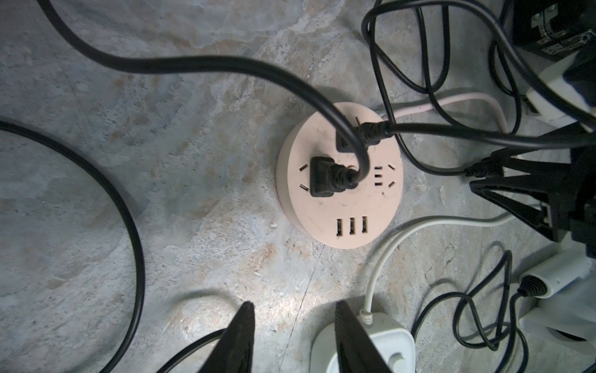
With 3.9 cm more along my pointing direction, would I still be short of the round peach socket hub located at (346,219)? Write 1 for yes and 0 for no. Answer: 1
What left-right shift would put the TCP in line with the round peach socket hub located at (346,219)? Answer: right: 4.1 cm
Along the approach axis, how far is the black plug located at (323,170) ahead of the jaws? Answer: 7.0 cm
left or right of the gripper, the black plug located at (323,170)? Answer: right
